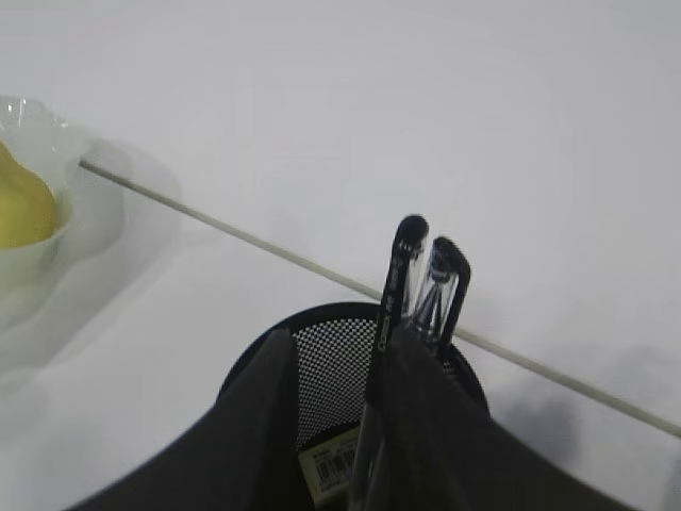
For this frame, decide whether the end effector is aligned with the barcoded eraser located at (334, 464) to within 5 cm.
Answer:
no
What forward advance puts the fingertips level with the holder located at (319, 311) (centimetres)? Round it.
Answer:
5 cm
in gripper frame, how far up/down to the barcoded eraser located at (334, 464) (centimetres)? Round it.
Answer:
9 cm down
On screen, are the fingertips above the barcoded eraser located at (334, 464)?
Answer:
yes
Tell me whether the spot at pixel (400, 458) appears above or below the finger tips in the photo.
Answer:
below
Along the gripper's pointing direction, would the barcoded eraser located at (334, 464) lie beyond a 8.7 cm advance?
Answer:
no
